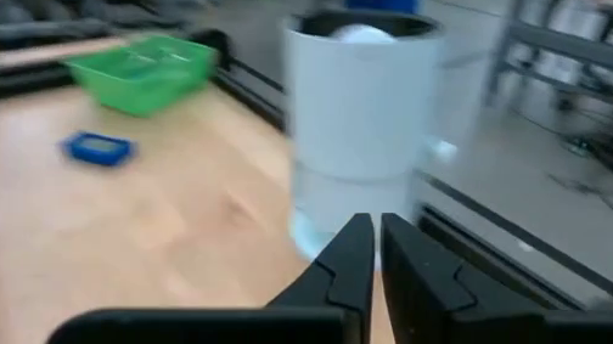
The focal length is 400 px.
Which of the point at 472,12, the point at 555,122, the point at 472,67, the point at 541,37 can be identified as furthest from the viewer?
the point at 472,12

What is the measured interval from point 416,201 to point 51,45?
84.55 inches

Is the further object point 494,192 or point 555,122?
point 555,122

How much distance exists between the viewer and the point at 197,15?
339.7cm

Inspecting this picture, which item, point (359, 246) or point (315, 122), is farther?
point (315, 122)

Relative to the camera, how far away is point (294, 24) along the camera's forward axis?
0.858 feet

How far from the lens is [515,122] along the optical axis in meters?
2.301

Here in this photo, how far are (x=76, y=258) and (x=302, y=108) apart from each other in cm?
22.5

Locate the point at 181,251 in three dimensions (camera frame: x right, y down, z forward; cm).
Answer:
(-10.3, 6.6, 34.3)

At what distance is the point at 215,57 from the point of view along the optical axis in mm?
684

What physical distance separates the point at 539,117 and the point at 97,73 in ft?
8.337

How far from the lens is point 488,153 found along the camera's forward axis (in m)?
2.013

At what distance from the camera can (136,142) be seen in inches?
18.82

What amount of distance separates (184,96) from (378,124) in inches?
15.80

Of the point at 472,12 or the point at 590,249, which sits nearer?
the point at 590,249

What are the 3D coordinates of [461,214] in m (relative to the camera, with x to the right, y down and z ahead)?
(0.648, 0.178, 1.619)

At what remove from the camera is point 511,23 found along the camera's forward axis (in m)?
2.187

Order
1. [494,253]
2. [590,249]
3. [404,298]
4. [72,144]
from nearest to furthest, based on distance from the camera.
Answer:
[404,298], [494,253], [72,144], [590,249]

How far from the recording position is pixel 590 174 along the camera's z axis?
1866mm

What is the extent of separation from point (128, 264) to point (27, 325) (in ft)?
0.234

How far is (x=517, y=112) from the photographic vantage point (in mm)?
2411

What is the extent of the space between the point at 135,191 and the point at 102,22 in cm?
198.2

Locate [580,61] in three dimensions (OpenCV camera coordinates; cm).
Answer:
(145.0, -58.5, 197.7)
